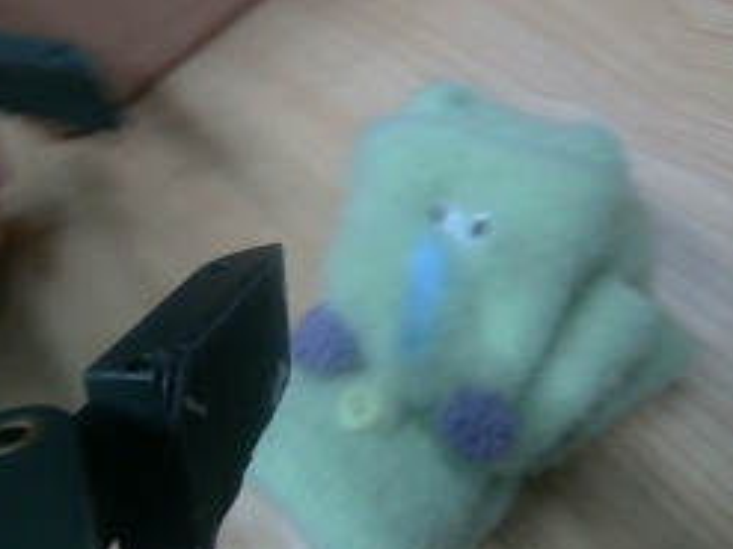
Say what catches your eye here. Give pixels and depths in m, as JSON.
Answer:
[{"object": "green gloves", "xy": [470, 316], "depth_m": 0.135}]

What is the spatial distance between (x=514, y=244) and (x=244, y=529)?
107mm

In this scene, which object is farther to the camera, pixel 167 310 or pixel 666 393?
pixel 666 393

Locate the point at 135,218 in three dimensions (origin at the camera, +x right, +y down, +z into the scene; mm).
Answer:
(-81, -20, 242)

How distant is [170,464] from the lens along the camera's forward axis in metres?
0.07

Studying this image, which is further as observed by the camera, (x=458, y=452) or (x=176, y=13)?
(x=176, y=13)

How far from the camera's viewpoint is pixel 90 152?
0.869 ft

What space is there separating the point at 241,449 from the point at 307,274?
0.12m

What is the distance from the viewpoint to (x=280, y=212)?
0.22 m

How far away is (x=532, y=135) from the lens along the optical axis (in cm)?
14.7

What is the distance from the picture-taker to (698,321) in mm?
159

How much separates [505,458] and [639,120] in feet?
0.39

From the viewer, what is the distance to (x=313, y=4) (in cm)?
26.3

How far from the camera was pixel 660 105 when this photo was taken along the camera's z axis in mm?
190

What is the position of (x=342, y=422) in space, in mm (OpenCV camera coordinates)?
(-5, 32, 142)

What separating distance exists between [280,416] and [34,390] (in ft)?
0.37

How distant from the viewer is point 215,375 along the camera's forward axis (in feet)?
0.26

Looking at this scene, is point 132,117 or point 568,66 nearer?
point 568,66
